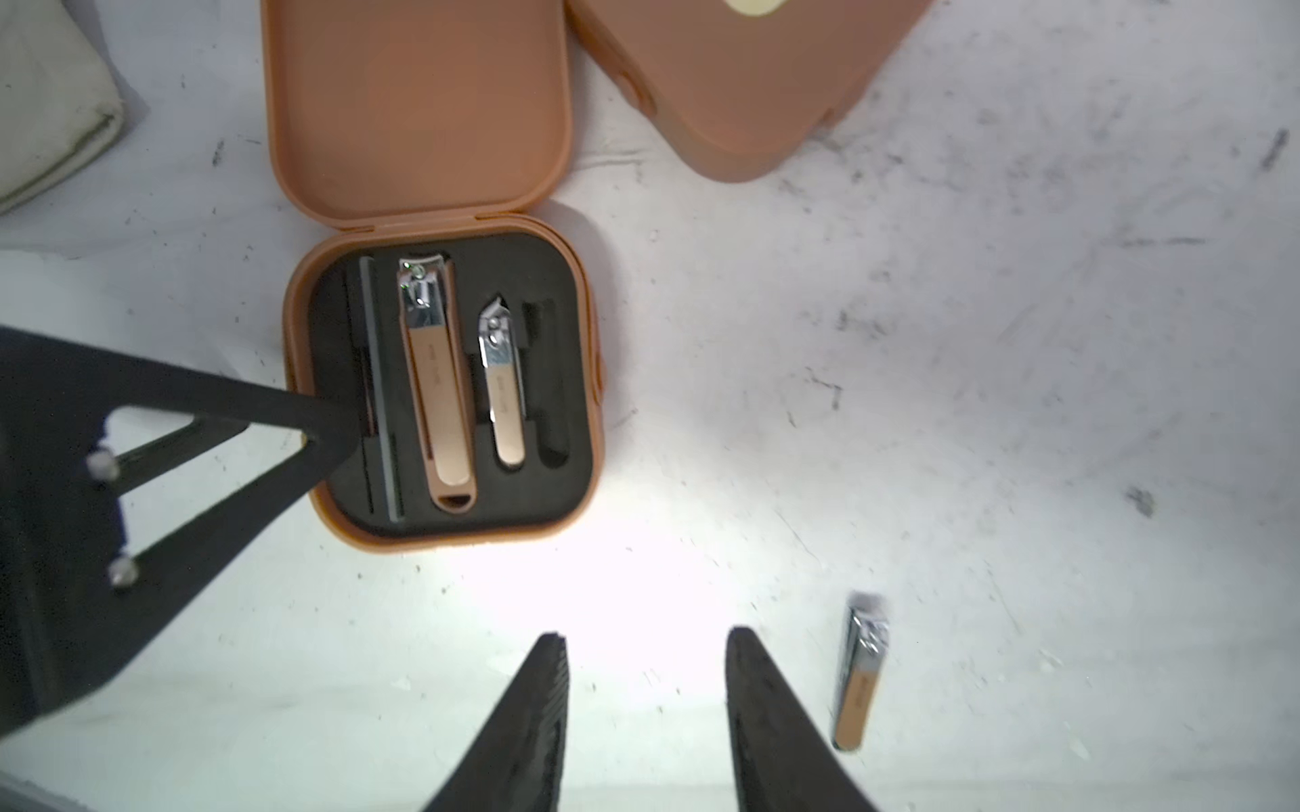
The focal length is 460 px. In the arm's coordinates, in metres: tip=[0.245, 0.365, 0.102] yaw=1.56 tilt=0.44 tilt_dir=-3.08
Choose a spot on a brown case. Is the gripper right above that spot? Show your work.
Brown case: at (738, 80)
Going straight down, the gripper lands at: (652, 528)
Gap right in the image: about 0.027 m
Gap up in the image: about 0.143 m
Image right, in the arm's axes = (cos(yaw), sin(yaw)) = (cos(1.56), sin(1.56)) = (0.011, 1.000)
Image up, in the arm's axes = (-sin(yaw), cos(yaw)) = (-1.000, 0.011)
Move = gap right * image right + gap up * image up = 0.027 * (0.011, 1.000) + 0.143 * (-1.000, 0.011) = (-0.143, 0.029) m
Goal = tip + move = (0.245, 0.365) + (-0.143, 0.029) = (0.102, 0.394) m
Distance to move = sqrt((-0.143)^2 + 0.029^2) = 0.146 m
Lined up (within 0.02 m)? 0.146 >= 0.02, so no
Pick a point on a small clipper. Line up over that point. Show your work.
Small clipper: at (498, 348)
Going straight down, the gripper lands at: (652, 528)
Gap right in the image: about -0.056 m
Gap up in the image: about 0.065 m
Image right, in the arm's axes = (cos(yaw), sin(yaw)) = (cos(1.56), sin(1.56)) = (0.011, 1.000)
Image up, in the arm's axes = (-sin(yaw), cos(yaw)) = (-1.000, 0.011)
Move = gap right * image right + gap up * image up = -0.056 * (0.011, 1.000) + 0.065 * (-1.000, 0.011) = (-0.066, -0.055) m
Goal = tip + move = (0.245, 0.365) + (-0.066, -0.055) = (0.179, 0.310) m
Distance to move = sqrt((-0.066)^2 + (-0.055)^2) = 0.086 m
Already lined up (within 0.02 m)? 0.086 >= 0.02, so no
